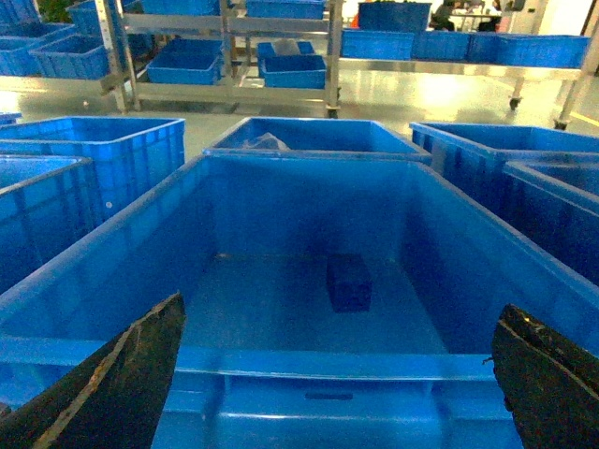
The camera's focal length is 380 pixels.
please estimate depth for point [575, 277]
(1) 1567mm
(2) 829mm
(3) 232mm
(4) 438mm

(3)

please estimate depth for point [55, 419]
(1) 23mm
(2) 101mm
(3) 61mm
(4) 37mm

(3)

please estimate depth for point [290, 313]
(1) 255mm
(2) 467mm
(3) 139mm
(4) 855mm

(2)

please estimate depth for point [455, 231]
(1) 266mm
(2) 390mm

(2)

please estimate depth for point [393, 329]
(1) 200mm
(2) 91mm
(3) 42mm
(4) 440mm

(4)

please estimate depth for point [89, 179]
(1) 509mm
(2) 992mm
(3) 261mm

(1)

